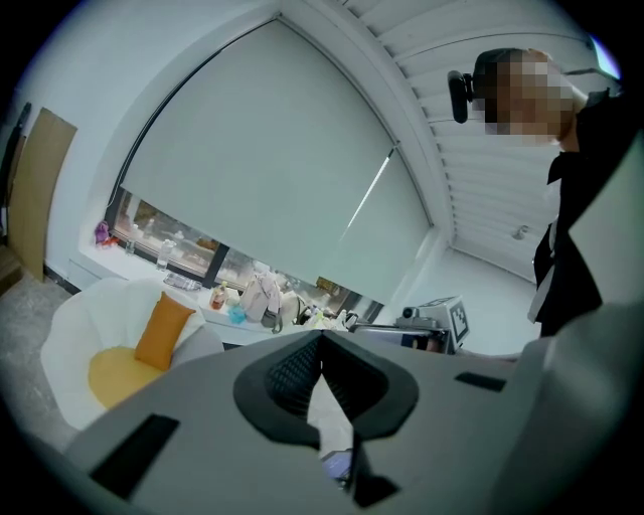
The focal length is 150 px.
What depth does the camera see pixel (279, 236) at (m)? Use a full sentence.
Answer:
In camera coordinates, pixel (279, 236) has a depth of 1.111 metres.
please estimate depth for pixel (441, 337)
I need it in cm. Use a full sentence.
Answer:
The z-distance from the camera to pixel (441, 337) is 15.1 centimetres.
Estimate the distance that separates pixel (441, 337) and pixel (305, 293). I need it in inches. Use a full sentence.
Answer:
The straight-line distance between pixel (441, 337) and pixel (305, 293) is 75.3 inches.
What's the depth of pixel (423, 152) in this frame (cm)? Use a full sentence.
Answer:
The camera sees pixel (423, 152) at a depth of 134.6 centimetres.
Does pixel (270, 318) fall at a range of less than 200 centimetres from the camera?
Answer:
Yes
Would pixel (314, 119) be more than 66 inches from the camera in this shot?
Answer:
No
